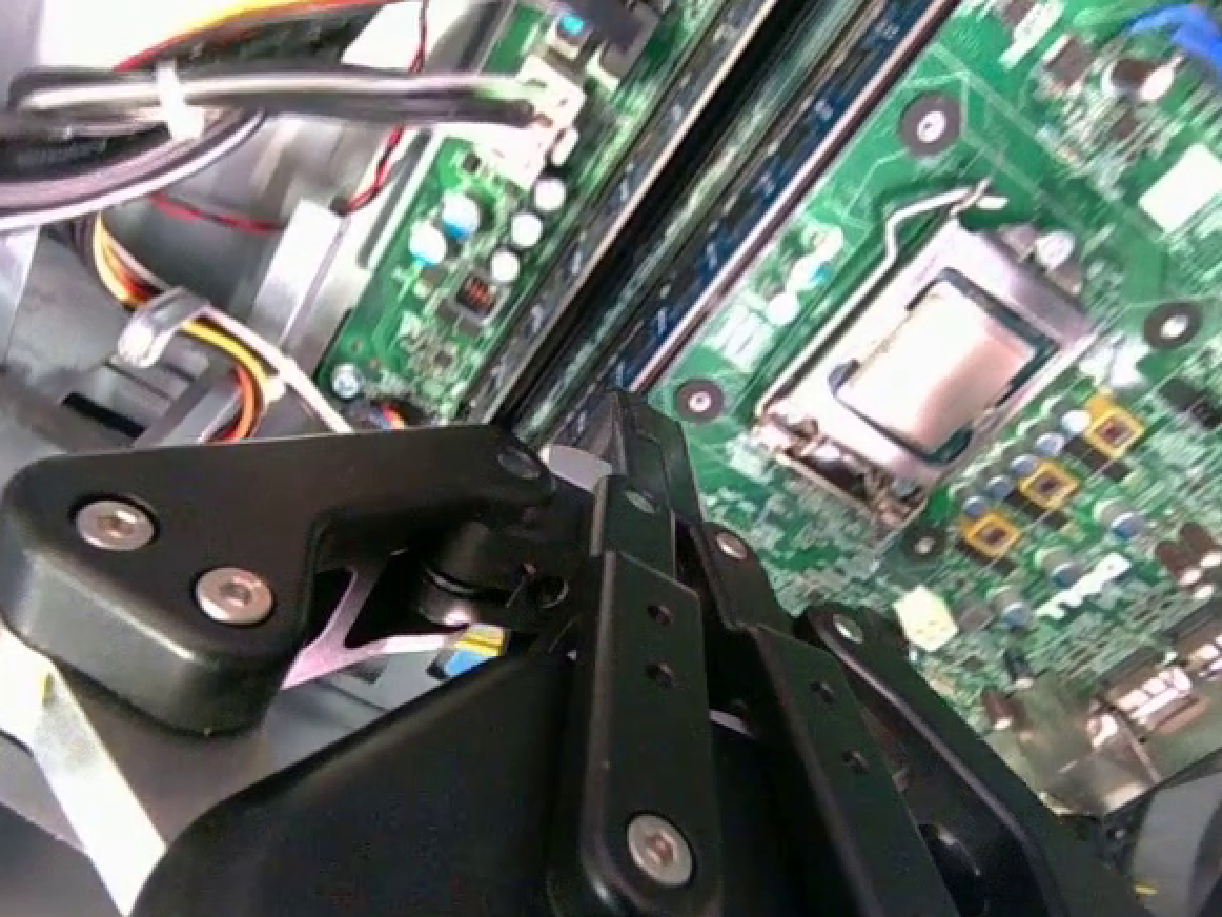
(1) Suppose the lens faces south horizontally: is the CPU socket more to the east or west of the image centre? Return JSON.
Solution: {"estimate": "west"}
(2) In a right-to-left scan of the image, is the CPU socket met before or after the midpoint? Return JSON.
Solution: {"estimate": "before"}
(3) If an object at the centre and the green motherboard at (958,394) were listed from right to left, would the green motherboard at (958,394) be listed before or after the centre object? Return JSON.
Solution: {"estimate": "before"}
